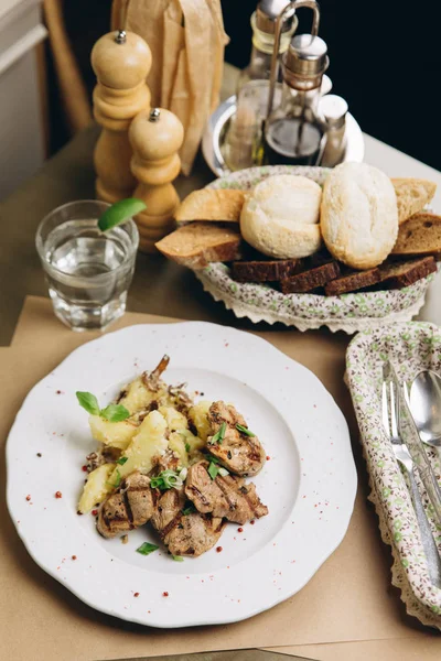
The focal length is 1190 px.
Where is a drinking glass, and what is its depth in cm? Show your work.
Pixel: (86, 264)
Opposite edges: (76, 202), (96, 328)
Size in pixels = sqrt((96 - 76)^2 + (328 - 202)^2) = 128 px
Real size: about 11.9 cm
Distance from the camera = focal length * real size / size in pixels = 1190 * 11.9 / 128 = 110.6 cm
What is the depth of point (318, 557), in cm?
94.0
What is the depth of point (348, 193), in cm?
106.8
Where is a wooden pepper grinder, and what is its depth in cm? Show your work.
Pixel: (118, 107)
Opposite edges: (111, 202), (122, 30)
Size in pixels = sqrt((122 - 111)^2 + (202 - 30)^2) = 172 px
Real size: about 15.8 cm
Distance from the camera = focal length * real size / size in pixels = 1190 * 15.8 / 172 = 109.3 cm
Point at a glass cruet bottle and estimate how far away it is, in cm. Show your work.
Pixel: (298, 105)
Opposite edges: (289, 163), (310, 34)
Size in pixels = sqrt((310 - 289)^2 + (163 - 34)^2) = 131 px
Real size: about 12.9 cm
Distance from the camera = focal length * real size / size in pixels = 1190 * 12.9 / 131 = 117.2 cm
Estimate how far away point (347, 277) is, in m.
1.07
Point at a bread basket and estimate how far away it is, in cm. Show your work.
Pixel: (307, 304)
Opposite edges: (210, 187), (408, 320)
Size in pixels = sqrt((408 - 210)^2 + (320 - 187)^2) = 239 px
Real size: about 21.6 cm
Distance from the camera = focal length * real size / size in pixels = 1190 * 21.6 / 239 = 107.5 cm
